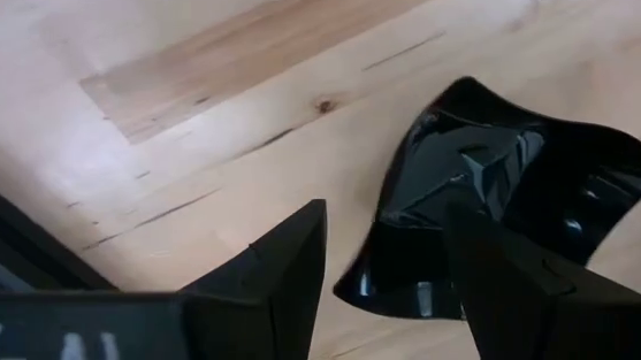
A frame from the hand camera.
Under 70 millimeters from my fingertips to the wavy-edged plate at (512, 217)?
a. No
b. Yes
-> b.
